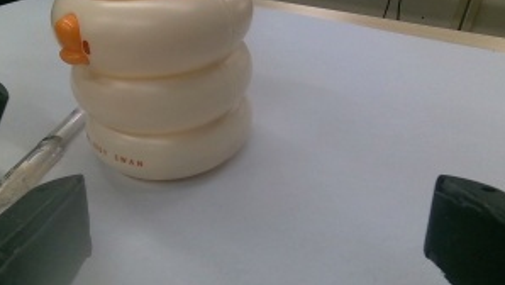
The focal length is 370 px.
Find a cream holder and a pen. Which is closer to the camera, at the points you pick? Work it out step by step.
Cream holder: at (155, 51), depth ≈ 16.0 cm
Pen: at (29, 168), depth ≈ 21.6 cm
Comparison: 16.0 < 21.6
Closer to the camera: cream holder
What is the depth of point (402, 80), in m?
0.293
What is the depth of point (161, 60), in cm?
16.4
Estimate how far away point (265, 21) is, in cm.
41.2
